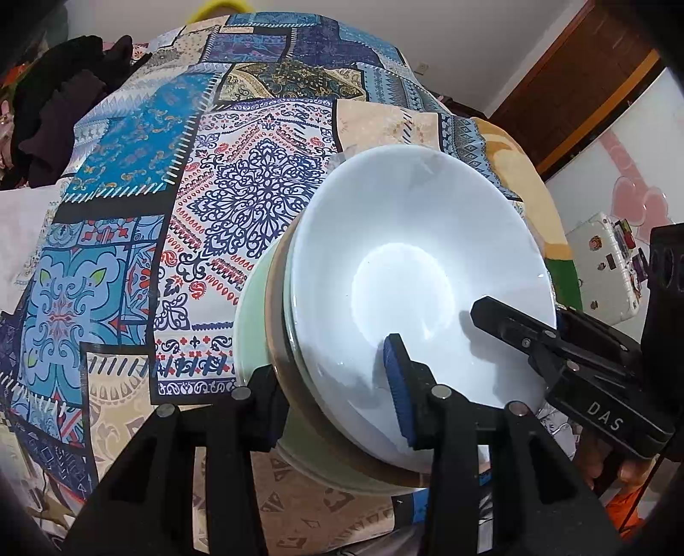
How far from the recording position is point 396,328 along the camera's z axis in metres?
0.131

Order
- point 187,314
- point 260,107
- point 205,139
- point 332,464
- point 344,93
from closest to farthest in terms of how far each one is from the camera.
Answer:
1. point 332,464
2. point 187,314
3. point 205,139
4. point 260,107
5. point 344,93

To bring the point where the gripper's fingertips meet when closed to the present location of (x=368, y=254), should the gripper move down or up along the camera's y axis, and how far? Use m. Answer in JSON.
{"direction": "up", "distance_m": 0.046}

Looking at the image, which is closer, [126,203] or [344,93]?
[126,203]

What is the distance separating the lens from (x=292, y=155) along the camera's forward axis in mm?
232

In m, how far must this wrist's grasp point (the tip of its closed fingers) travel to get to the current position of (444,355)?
0.058

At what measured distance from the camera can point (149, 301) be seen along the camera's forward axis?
15.0cm

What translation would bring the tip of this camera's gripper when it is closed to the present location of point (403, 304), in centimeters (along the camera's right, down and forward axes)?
(3.3, -2.0, 0.6)

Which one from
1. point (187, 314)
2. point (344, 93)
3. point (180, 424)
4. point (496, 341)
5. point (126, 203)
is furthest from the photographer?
point (344, 93)

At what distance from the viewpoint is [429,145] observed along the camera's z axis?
326 mm

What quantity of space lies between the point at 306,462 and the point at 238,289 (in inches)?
4.53

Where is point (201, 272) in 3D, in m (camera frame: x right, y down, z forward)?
(-0.101, -0.003, 0.169)

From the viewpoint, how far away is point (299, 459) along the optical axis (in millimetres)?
101

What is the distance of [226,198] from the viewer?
20.3 cm

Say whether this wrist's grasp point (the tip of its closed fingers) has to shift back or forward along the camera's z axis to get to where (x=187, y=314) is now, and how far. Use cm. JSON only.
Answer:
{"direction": "forward", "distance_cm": 2.3}

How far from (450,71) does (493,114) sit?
24.73 inches

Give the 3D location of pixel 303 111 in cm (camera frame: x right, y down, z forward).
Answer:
(-4.5, -18.8, 25.6)

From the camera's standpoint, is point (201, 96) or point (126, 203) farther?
point (201, 96)

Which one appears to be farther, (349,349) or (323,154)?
(323,154)

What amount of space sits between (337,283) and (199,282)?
10.7cm

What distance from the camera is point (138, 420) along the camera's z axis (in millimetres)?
110

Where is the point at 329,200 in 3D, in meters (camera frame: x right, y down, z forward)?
(-0.005, -0.029, 0.098)

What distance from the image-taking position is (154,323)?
0.476ft

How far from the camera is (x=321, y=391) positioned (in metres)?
0.074

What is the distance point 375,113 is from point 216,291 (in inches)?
11.48

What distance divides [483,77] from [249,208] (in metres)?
2.224

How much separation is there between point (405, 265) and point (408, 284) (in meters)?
0.011
